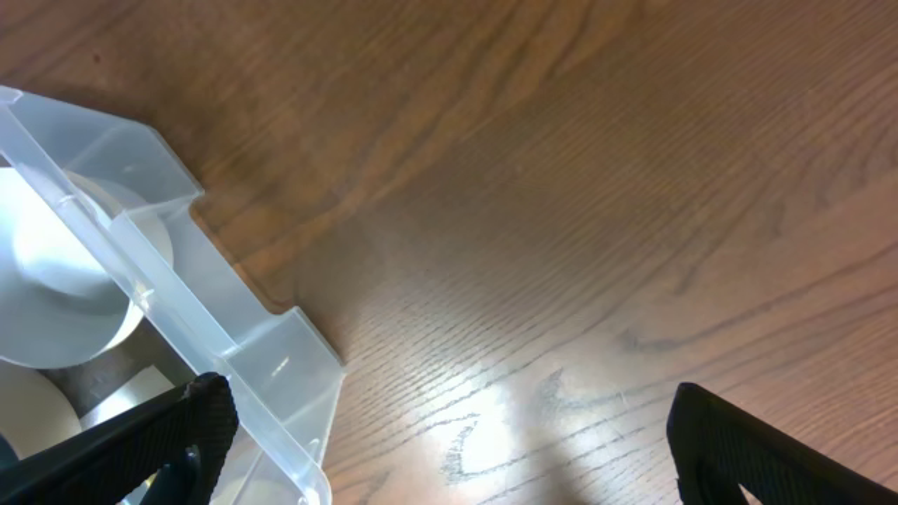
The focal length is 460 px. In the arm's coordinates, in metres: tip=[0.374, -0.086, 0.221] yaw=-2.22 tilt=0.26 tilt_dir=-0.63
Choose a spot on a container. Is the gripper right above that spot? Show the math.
Container: at (104, 145)
Where the gripper would land: (448, 246)
Gap right in the picture ≈ -0.208 m
Gap up in the picture ≈ 0.068 m
Picture right, in the arm's axes = (cos(yaw), sin(yaw)) = (cos(-2.22), sin(-2.22)) = (-0.605, -0.797)
Picture up, in the arm's axes = (-sin(yaw), cos(yaw)) = (0.797, -0.605)
Move = gap right × picture right + gap up × picture up = -0.208 × (-0.605, -0.797) + 0.068 × (0.797, -0.605) = (0.180, 0.125) m
New position = tip + move = (0.374, -0.086) + (0.180, 0.125) = (0.554, 0.039) m
Length of the move = √(0.180² + 0.125²) = 0.219 m
Lined up (within 0.02 m)? 0.219 ≥ 0.02, so no
